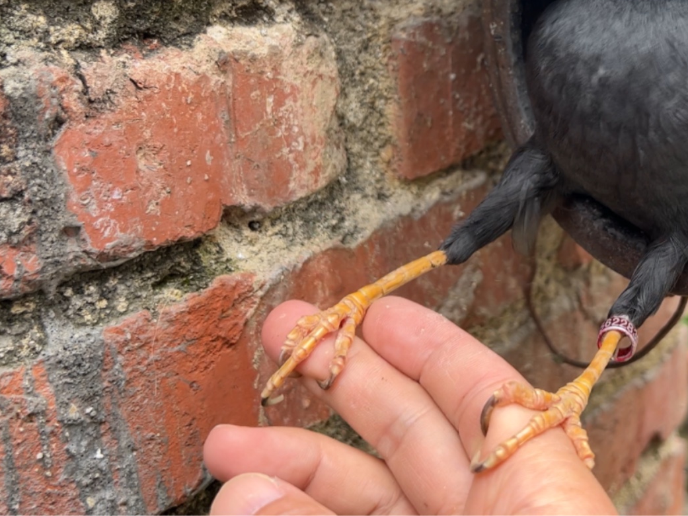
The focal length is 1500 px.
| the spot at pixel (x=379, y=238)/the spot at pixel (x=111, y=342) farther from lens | The spot at pixel (x=379, y=238) |
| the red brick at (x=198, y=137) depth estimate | 62.7 cm |
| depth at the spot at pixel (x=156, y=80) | 61.0 cm |
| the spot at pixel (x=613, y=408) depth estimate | 89.7 cm |
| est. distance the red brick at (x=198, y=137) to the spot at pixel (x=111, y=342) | 9.1 cm |
